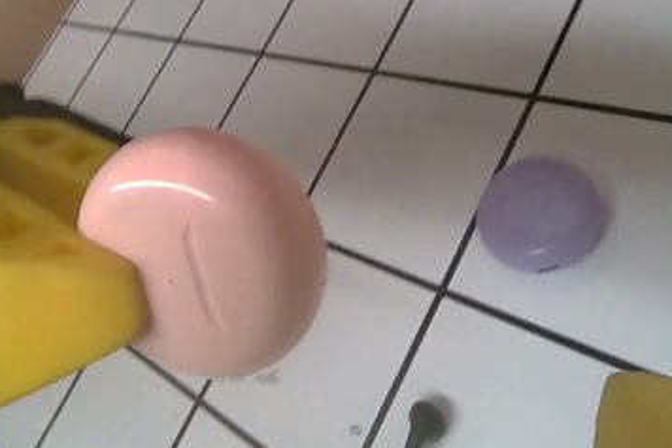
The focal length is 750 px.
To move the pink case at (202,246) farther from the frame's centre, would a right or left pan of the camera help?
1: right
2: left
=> 1: right
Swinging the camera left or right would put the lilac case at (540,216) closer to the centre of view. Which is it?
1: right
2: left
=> 1: right
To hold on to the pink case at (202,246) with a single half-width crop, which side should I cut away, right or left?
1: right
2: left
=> 1: right
